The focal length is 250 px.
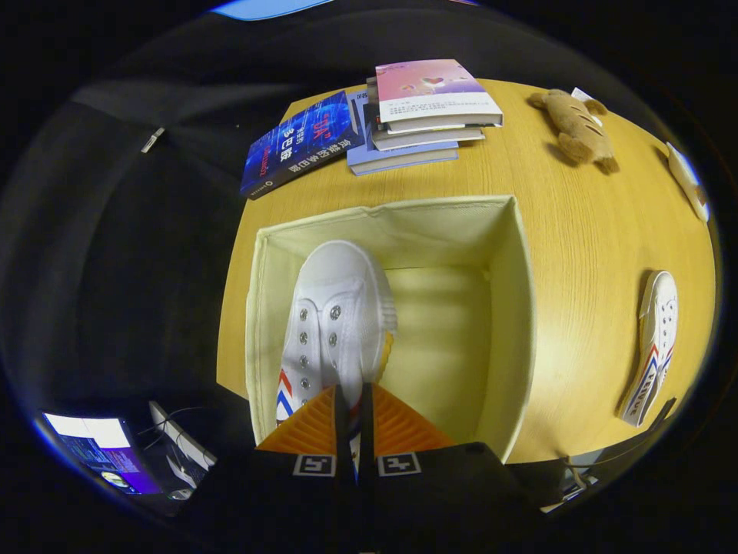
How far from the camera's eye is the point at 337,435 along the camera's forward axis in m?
0.08

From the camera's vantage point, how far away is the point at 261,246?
20.1 cm

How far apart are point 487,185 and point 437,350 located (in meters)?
0.27

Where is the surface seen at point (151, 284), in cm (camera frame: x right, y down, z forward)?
(-67.1, 1.7, 56.9)

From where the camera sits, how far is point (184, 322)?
0.66 meters

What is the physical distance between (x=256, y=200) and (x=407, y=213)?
0.43 m

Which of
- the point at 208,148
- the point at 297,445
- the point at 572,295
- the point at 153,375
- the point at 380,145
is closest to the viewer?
the point at 297,445

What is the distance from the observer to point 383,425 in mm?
91

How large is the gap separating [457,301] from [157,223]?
85.8cm

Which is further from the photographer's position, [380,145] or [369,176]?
[369,176]

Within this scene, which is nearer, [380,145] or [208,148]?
[380,145]

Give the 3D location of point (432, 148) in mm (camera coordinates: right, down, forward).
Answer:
(94, -215, 315)

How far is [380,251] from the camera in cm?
25.0

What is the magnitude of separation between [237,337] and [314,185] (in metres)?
0.36

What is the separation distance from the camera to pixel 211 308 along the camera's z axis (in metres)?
0.76

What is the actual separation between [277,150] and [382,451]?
0.53 m

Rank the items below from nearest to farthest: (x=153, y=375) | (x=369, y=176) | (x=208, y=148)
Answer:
1. (x=369, y=176)
2. (x=153, y=375)
3. (x=208, y=148)

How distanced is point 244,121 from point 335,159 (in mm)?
625

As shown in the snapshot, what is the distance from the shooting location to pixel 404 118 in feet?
0.88

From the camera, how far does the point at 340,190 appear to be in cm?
39.8

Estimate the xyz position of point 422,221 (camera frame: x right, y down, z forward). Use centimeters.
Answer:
(3.8, -4.6, 17.4)

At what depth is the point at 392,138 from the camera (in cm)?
31.0
